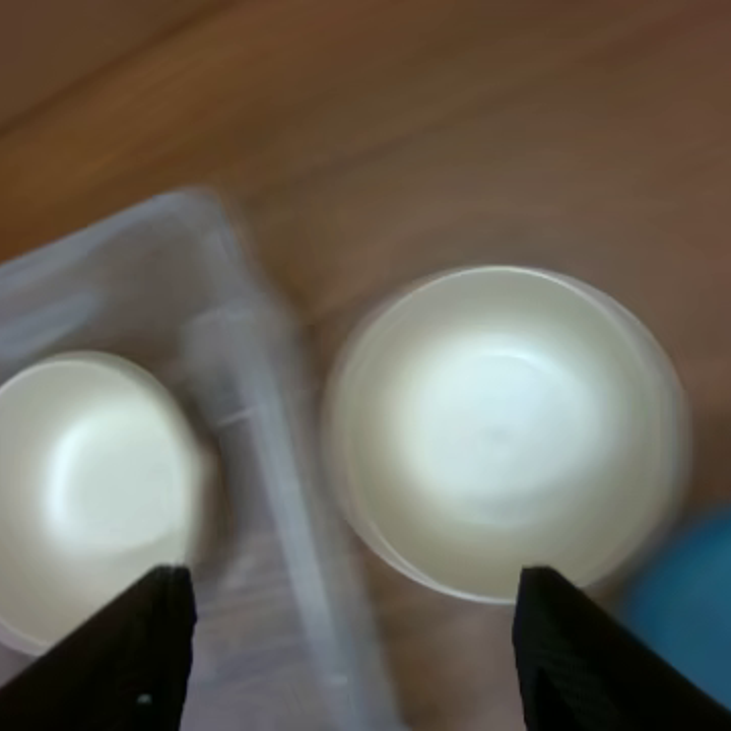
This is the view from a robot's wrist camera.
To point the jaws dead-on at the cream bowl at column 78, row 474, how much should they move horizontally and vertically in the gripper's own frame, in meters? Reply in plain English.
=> To center the cream bowl at column 78, row 474 on the tool axis, the gripper moves 0.173 m left and 0.171 m down.
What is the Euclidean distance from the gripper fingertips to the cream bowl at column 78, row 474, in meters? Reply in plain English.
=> The Euclidean distance from the gripper fingertips to the cream bowl at column 78, row 474 is 0.374 m.
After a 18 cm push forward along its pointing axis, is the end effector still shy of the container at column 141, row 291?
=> yes
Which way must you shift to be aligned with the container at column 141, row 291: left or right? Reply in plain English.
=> The container at column 141, row 291 lies to the gripper's left.
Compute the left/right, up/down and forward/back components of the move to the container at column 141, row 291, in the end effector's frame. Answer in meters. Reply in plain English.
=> In the end effector's frame, the offset from the fingertips to the container at column 141, row 291 is 0.125 m left, 0.056 m down and 0.312 m forward.
